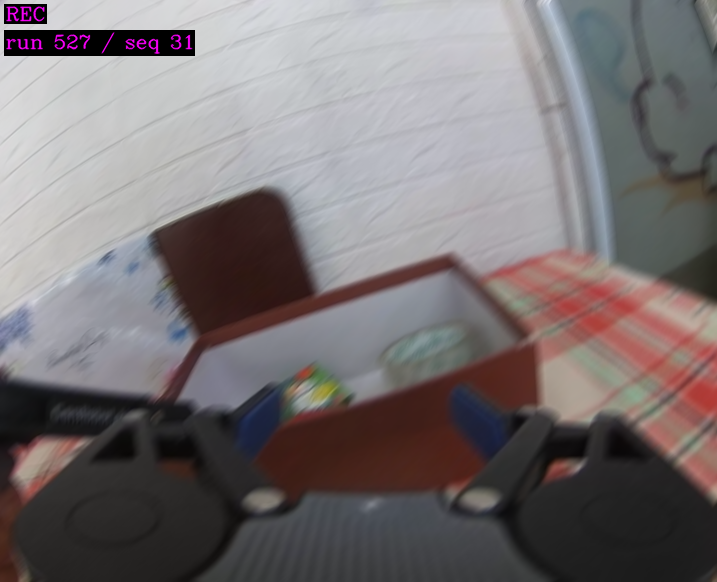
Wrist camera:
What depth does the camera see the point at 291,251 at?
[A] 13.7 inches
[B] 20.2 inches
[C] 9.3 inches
B

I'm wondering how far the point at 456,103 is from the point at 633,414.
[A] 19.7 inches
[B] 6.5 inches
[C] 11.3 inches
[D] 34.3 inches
A

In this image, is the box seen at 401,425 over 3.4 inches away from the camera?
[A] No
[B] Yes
B

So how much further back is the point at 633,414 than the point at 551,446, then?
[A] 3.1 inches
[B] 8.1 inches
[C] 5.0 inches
C

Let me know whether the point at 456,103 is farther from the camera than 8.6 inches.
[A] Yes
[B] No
A

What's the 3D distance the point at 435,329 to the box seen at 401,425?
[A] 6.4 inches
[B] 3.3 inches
A

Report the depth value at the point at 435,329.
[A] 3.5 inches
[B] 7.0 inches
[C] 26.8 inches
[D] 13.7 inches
D

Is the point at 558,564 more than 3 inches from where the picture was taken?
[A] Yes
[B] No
B

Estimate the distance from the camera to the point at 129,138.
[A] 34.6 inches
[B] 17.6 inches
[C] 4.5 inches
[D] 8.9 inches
B

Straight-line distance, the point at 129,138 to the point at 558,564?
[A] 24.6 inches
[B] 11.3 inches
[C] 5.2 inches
A

